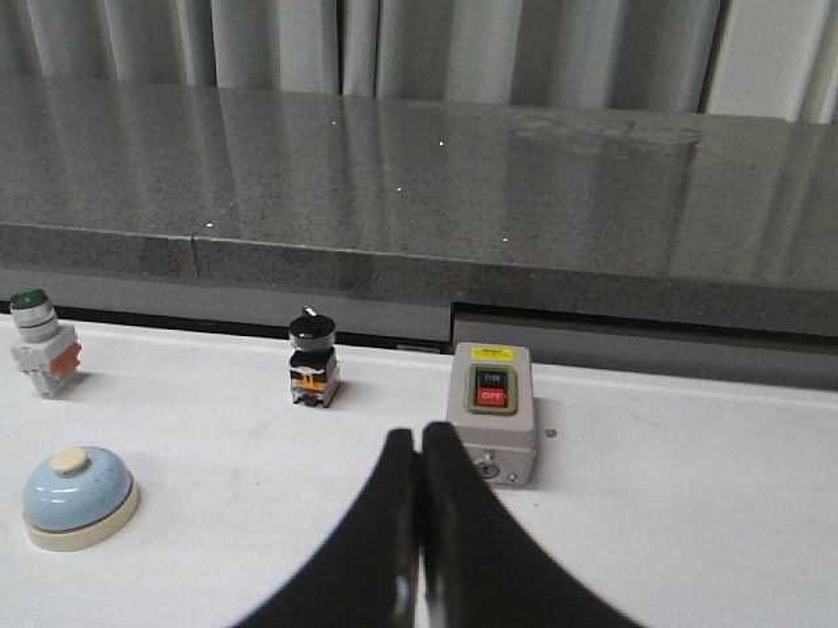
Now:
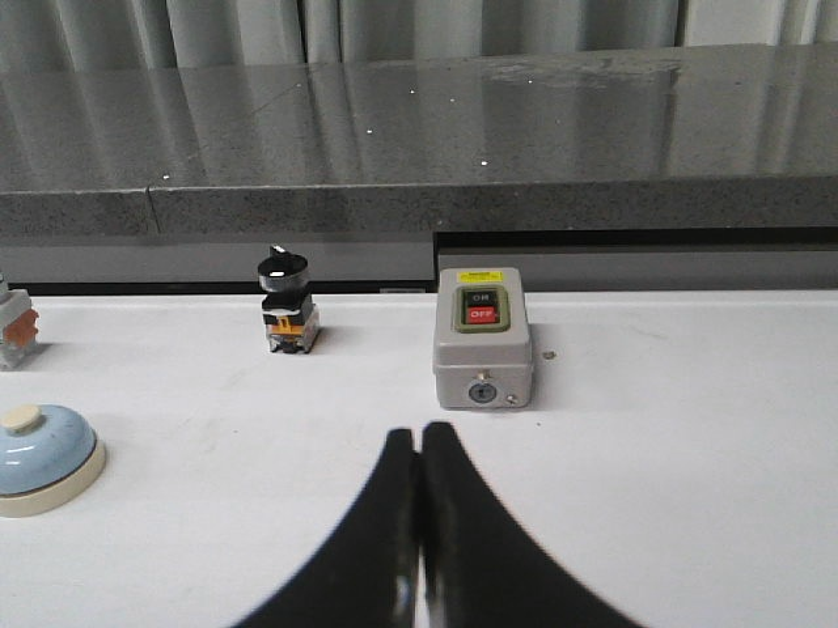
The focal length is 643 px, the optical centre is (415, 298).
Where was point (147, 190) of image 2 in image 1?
[192, 238]
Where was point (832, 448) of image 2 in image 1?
[799, 556]
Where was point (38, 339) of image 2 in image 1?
[79, 369]
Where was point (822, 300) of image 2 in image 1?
[809, 400]
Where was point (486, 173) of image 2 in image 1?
[506, 251]
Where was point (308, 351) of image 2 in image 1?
[327, 405]
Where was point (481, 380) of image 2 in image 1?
[486, 459]
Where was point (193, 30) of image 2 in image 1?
[235, 54]
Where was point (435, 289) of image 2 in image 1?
[449, 353]
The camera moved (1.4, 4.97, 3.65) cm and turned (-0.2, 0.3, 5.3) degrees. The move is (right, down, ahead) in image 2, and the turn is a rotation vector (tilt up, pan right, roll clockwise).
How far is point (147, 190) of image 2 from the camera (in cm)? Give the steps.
In image 1: (192, 238)
Lens distortion: small
With the camera's turn undone = (192, 238) rotated by (0.2, -0.3, -5.3) degrees = (183, 257)
Shift in y = 257 − 190 = 67 px
Pixels from centre = 257 − 298 = -41 px
Depth = (focal length × move down − pixels from centre × move ahead) / shift = (643 × 4.97 − (-41) × 3.65) / 67 = (3195.71 − (-149.65)) / 67 = 3345.36 / 67 = 49.9 cm
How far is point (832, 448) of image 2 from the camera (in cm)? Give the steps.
In image 1: (799, 556)
Lens distortion: small
With the camera's turn undone = (799, 556) rotated by (0.2, -0.3, -5.3) degrees = (816, 516)
Shift in y = 516 − 448 = 68 px
Pixels from centre = 516 − 298 = 218 px
Depth = (focal length × move down − pixels from centre × move ahead) / shift = (643 × 4.97 − 218 × 3.65) / 68 = (3195.71 − 795.7) / 68 = 2400.01 / 68 = 35.3 cm
